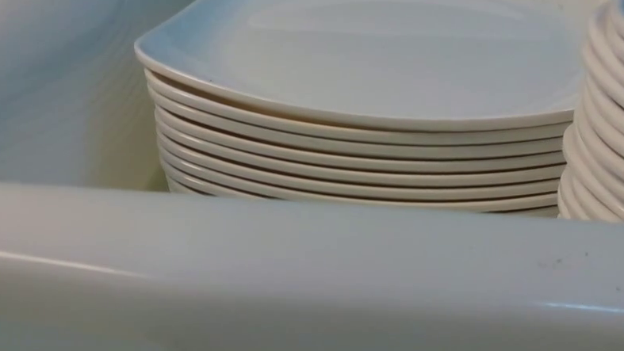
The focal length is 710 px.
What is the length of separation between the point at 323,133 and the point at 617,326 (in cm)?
20.4

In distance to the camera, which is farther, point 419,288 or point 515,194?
point 515,194

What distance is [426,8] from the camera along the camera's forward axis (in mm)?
465

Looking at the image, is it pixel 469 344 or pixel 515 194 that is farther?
pixel 515 194

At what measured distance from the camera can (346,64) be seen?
0.39 m

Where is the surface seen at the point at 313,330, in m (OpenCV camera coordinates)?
(0.000, 0.030, 0.136)

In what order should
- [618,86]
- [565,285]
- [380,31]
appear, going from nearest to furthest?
[565,285] < [618,86] < [380,31]

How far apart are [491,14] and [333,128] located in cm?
19.3

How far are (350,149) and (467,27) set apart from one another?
6.49 inches

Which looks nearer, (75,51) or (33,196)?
(33,196)

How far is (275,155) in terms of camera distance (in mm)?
327

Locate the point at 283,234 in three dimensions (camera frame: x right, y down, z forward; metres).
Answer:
(-0.006, 0.012, 0.147)

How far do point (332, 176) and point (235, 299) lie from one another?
0.19 metres

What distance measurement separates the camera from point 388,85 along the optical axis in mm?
372

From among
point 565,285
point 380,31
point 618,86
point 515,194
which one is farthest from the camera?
point 380,31

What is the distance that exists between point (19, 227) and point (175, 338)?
42 mm

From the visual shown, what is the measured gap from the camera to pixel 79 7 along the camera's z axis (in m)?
0.34

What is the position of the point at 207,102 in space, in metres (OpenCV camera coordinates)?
(-0.047, -0.033, 0.326)

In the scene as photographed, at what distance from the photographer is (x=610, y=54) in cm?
21.6

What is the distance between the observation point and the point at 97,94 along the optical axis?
35.5 centimetres

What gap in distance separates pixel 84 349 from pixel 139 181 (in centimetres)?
20.7

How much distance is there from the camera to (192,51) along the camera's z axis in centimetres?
37.9

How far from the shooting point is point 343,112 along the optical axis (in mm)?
309
